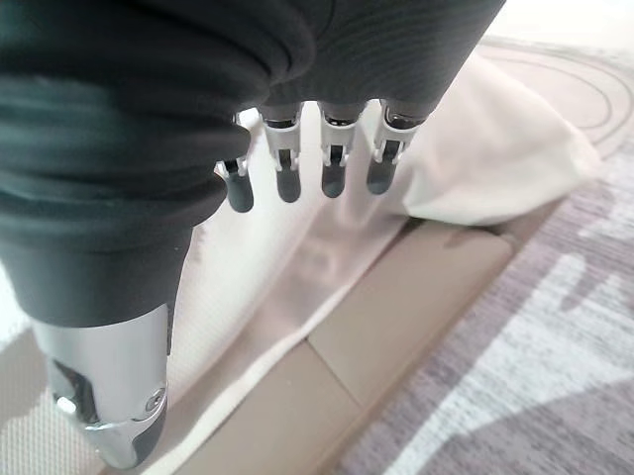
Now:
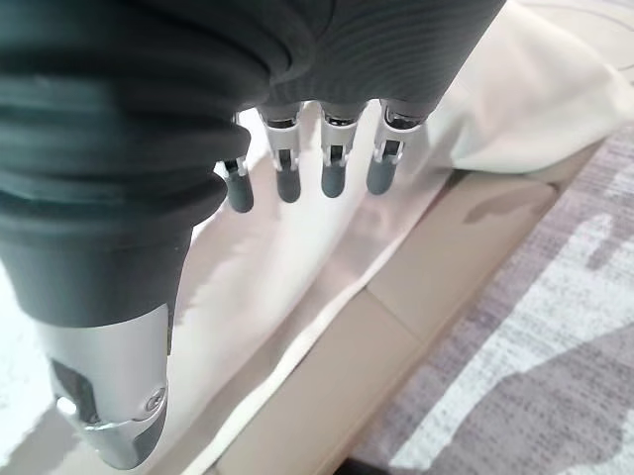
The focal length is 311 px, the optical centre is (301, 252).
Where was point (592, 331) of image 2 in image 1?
[554, 395]
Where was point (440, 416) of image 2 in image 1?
out of view
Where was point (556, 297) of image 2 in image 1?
[518, 355]
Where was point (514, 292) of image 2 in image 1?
[476, 346]
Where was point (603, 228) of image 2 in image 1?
[566, 284]
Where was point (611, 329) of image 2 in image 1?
[573, 394]
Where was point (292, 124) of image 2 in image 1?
on the gripper
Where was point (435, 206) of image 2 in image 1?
[388, 253]
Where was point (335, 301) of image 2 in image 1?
[270, 353]
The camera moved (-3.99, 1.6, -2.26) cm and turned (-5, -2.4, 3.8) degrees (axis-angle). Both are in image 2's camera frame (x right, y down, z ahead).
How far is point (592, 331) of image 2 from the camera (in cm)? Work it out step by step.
In image 1: (554, 395)
Lens distortion: small
Corrected for the turn = (554, 395) rotated by (5, 2.4, -3.8) degrees = (575, 351)
Parallax in y = 351 − 331 = 20 px
Pixels from centre = 351 − 252 = 99 px
Depth = (focal length × move down − pixels from centre × move ahead) / parallax = (311 × 1.6 − 99 × (-2.26)) / 20 = (497.6 − (-223.74)) / 20 = 721.34 / 20 = 36.1 cm
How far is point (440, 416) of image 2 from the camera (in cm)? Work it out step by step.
In image 1: out of view, so can't triangulate
Depth by eye ≈ 37.9 cm
